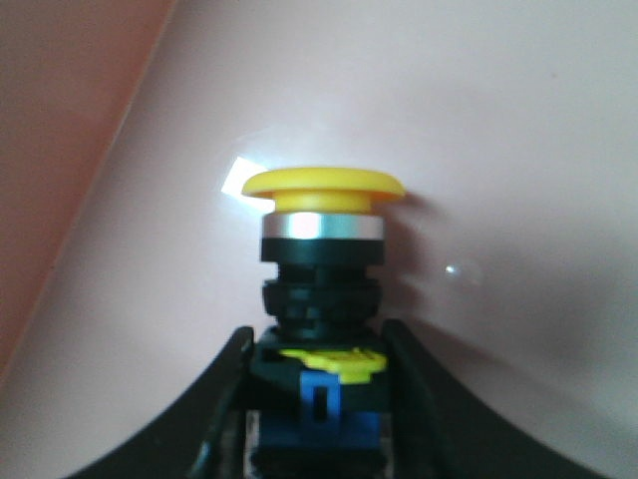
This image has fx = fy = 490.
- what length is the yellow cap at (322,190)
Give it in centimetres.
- 3.6cm
